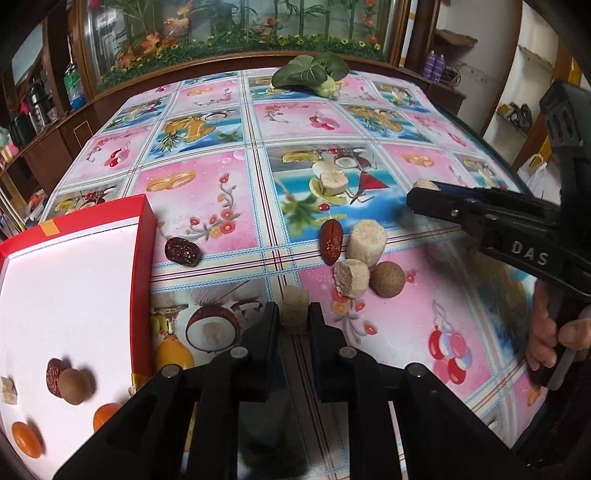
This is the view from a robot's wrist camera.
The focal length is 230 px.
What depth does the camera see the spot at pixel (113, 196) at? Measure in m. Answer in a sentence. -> In camera coordinates, the spot at pixel (113, 196) has a depth of 0.181 meters.
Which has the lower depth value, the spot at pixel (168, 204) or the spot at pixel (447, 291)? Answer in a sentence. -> Between the spot at pixel (168, 204) and the spot at pixel (447, 291), the one that comes first in depth is the spot at pixel (447, 291).
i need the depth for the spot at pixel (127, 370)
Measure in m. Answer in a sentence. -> The spot at pixel (127, 370) has a depth from the camera of 0.094 meters.
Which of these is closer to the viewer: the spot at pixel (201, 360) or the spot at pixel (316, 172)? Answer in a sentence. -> Of the spot at pixel (201, 360) and the spot at pixel (316, 172), nearest the camera position is the spot at pixel (201, 360).
